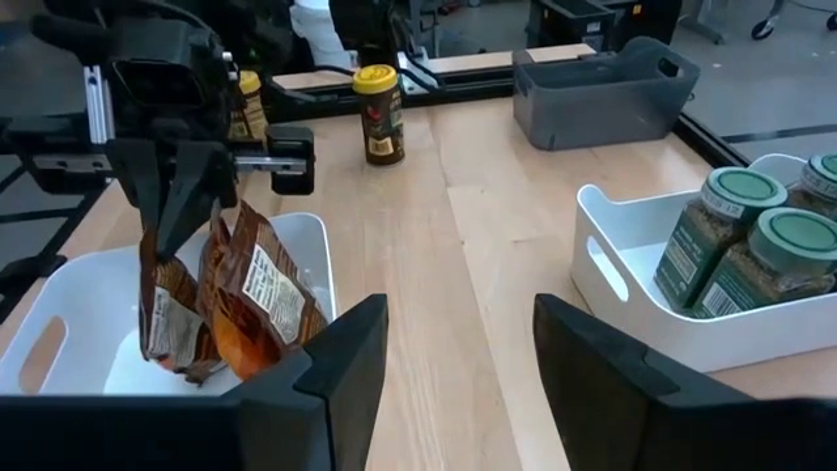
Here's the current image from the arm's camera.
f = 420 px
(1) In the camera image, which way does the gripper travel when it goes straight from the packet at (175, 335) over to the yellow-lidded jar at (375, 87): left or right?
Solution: right
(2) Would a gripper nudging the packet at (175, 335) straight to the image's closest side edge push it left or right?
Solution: left
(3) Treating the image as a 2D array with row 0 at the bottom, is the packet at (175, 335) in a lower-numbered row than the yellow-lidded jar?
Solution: yes
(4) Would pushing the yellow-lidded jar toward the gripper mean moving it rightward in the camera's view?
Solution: yes
